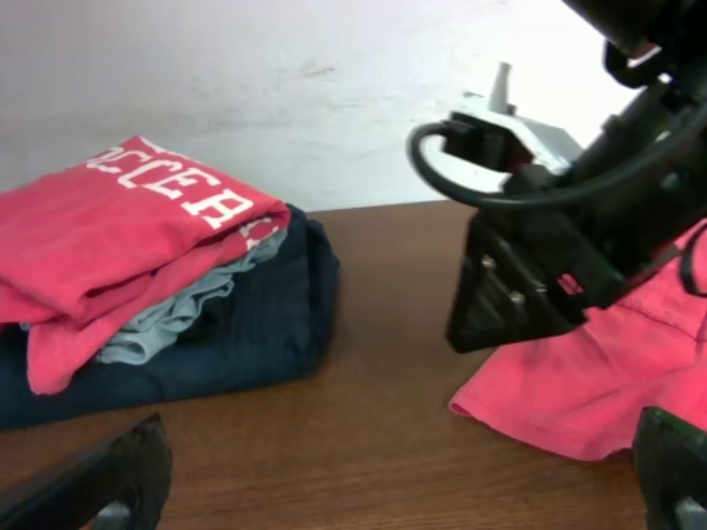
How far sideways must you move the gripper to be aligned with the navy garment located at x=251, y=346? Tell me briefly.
Approximately 0.108 metres left.
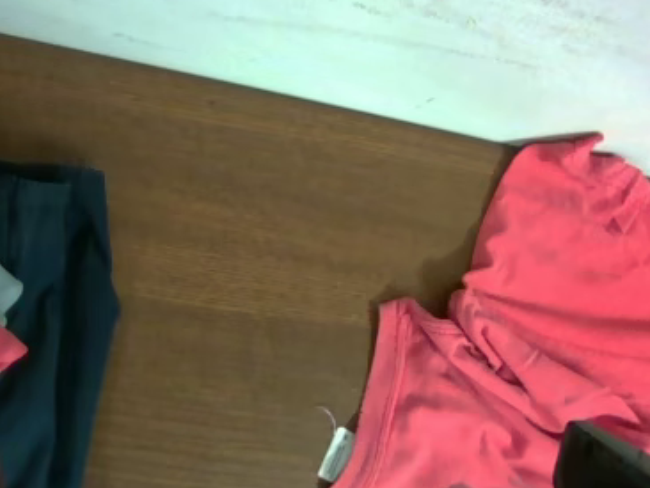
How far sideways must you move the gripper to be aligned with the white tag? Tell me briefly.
Approximately 0.033 metres right.
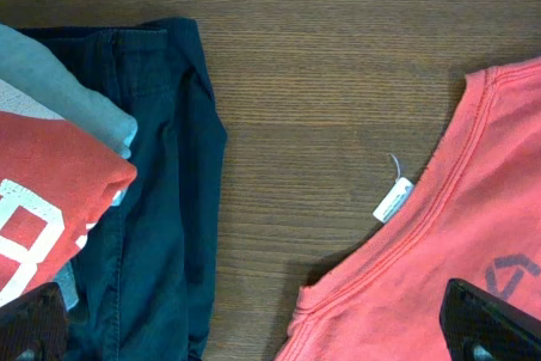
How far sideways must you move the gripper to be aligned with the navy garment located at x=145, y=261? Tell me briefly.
Approximately 0.066 metres left.
